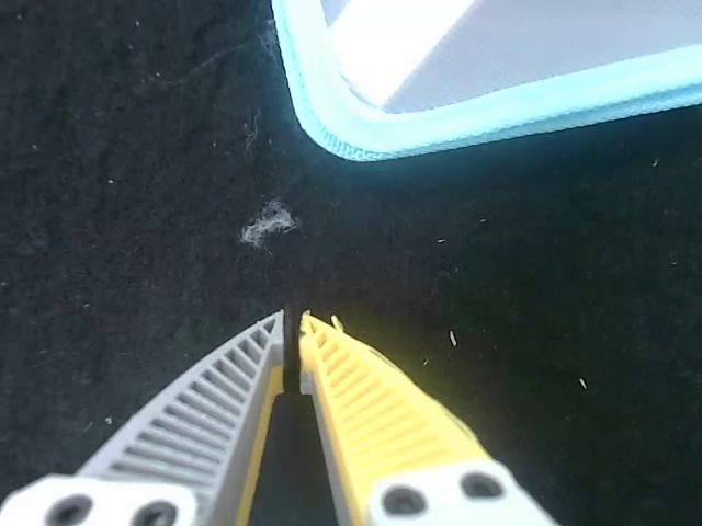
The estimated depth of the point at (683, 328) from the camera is 15.3cm.
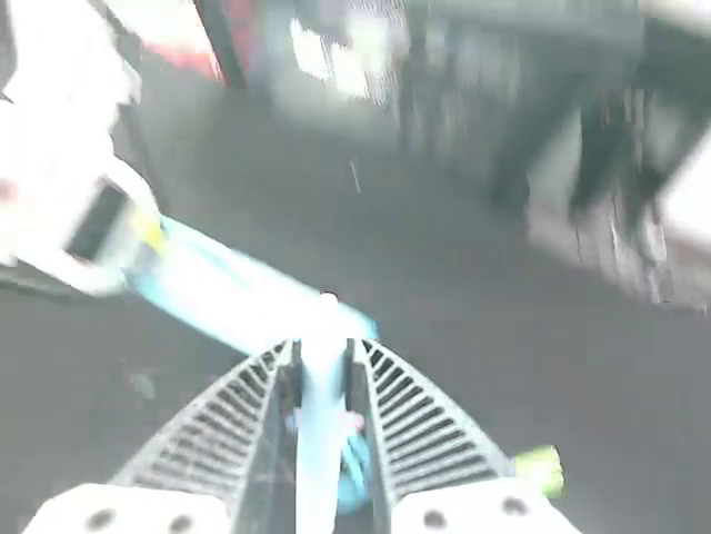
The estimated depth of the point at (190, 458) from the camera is 8.4cm.
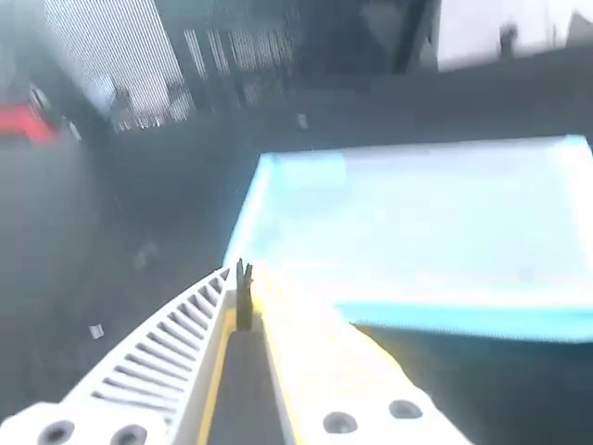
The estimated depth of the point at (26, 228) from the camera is 41.4cm.
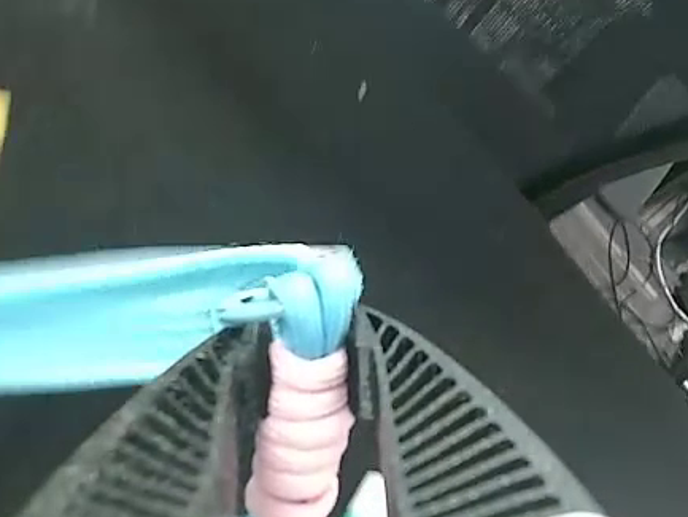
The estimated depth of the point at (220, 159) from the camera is 41.9cm.
